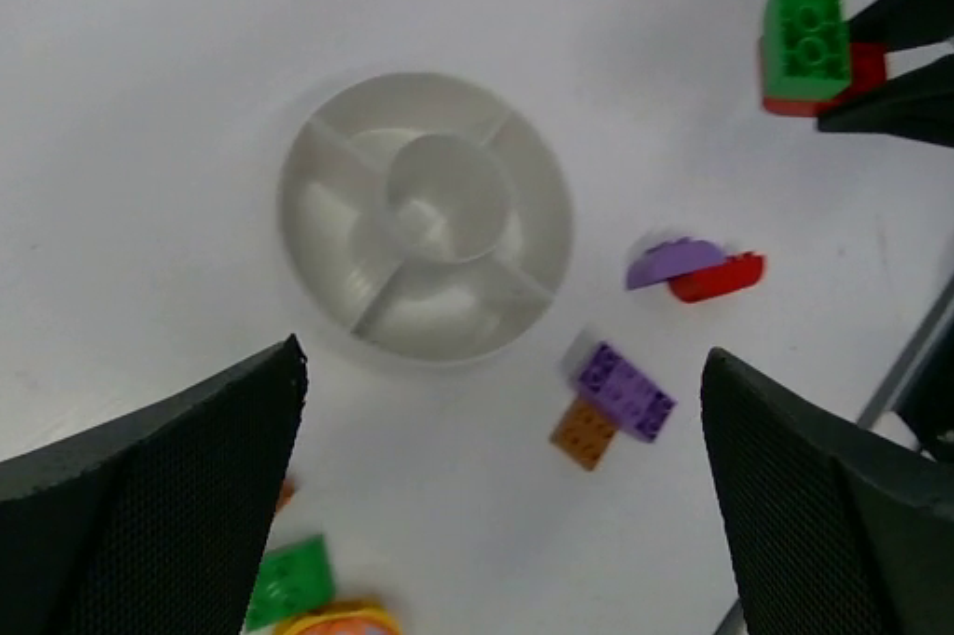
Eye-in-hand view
If I push the purple brick @ (626, 391) from its right side, will it move away from the centre or toward the centre of the photo?
Answer:
toward the centre
In which direction, right or left, would the green plate @ (289, 581) travel across the frame if it were brought toward the middle?
Answer:
right
